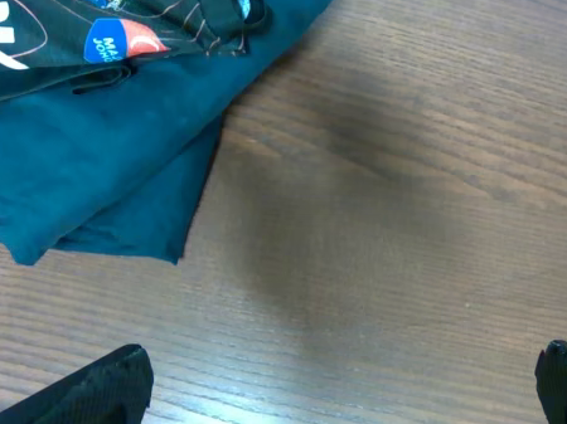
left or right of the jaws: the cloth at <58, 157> left
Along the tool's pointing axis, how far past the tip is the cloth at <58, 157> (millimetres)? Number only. 138
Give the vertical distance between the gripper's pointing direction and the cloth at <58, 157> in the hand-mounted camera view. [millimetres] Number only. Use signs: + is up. 7
